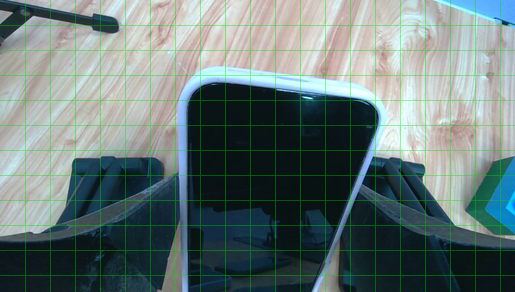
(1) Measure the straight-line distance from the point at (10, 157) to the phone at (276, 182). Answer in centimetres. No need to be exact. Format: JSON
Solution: {"result_cm": 24}
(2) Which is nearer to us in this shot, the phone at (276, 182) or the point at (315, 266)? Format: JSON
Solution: {"result": "phone at (276, 182)"}
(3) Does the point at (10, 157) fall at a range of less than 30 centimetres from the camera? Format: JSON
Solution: {"result": true}
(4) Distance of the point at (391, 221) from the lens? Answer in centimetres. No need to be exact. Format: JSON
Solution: {"result_cm": 9}
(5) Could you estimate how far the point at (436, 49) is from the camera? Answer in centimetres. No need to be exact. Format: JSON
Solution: {"result_cm": 29}
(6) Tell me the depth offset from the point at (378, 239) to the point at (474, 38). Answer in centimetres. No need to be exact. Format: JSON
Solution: {"result_cm": 20}
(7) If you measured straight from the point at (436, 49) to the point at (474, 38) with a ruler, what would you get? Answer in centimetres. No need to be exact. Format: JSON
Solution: {"result_cm": 5}
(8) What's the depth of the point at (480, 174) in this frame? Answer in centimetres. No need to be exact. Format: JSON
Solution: {"result_cm": 25}
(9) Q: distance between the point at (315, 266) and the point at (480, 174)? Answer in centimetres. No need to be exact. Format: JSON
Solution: {"result_cm": 22}
